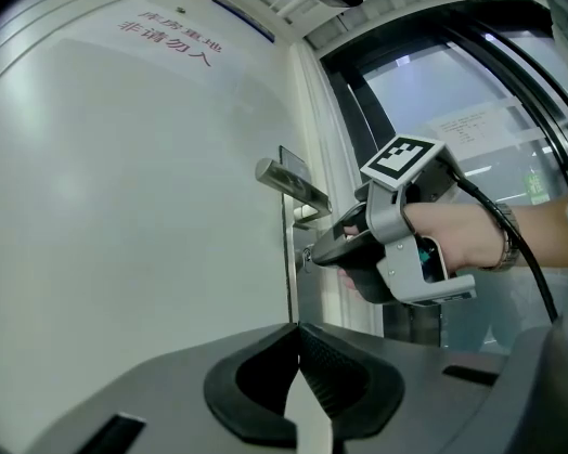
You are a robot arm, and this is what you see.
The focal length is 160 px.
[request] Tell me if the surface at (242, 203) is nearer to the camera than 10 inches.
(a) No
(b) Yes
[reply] b
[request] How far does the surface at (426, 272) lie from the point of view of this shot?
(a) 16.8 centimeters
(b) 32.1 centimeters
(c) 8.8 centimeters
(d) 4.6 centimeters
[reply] c
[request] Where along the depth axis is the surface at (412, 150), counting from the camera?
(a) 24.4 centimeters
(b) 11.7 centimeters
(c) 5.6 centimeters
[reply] b
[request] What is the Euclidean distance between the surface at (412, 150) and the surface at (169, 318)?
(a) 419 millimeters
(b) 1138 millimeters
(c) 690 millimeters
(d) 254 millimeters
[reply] d
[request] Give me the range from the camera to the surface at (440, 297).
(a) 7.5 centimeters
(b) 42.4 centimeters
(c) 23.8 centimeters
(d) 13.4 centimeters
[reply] a
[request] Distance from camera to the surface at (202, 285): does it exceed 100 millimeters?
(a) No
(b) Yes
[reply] b
